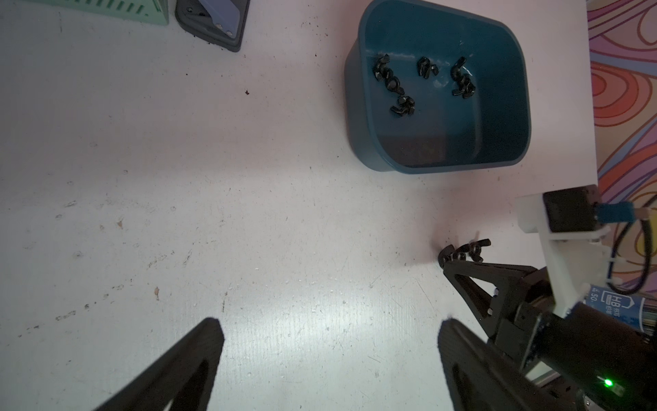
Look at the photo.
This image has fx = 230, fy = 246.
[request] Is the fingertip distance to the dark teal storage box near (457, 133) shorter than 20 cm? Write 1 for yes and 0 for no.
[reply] 0
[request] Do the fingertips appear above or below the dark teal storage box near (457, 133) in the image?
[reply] below
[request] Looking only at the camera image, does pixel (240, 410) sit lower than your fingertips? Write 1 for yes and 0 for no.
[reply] 1
